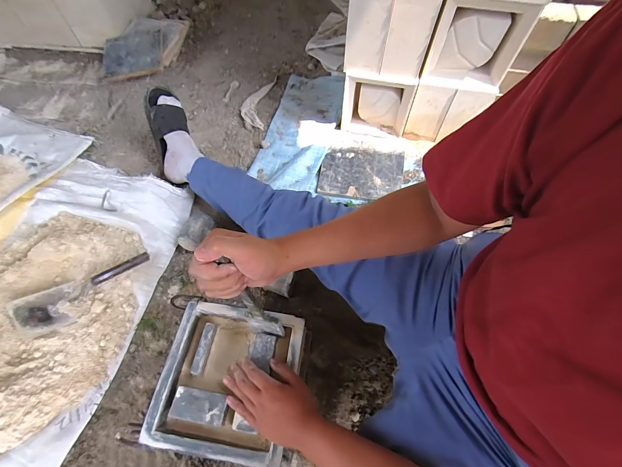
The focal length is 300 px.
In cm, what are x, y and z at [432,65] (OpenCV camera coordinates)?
(33.1, -46.0, 80.6)

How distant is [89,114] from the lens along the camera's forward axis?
42.76 inches

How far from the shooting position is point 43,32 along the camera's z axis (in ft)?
4.127

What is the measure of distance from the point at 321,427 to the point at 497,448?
8.69 inches

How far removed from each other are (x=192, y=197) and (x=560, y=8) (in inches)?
43.01

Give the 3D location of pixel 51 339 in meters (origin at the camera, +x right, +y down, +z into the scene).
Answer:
(-0.576, 0.234, 0.659)

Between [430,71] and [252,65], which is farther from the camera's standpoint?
[252,65]

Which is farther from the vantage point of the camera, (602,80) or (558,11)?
(558,11)

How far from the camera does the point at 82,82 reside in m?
1.179

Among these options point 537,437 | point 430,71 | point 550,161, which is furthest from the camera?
point 430,71

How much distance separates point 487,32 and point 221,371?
983 millimetres

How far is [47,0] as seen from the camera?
1158 millimetres

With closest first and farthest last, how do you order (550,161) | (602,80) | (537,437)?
(602,80) → (550,161) → (537,437)

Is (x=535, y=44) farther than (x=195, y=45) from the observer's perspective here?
No

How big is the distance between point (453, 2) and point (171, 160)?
81.2 centimetres

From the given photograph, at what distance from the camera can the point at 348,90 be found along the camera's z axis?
890 millimetres

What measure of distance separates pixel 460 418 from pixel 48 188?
3.806 feet

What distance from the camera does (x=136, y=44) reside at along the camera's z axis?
1149mm

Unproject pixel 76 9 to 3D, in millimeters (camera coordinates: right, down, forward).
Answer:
(-924, -881, 1161)

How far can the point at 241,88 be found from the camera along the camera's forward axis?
1.136 meters

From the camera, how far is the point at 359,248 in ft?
1.356

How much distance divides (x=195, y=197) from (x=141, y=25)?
2.625ft

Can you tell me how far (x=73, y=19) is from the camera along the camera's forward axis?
1.193 meters
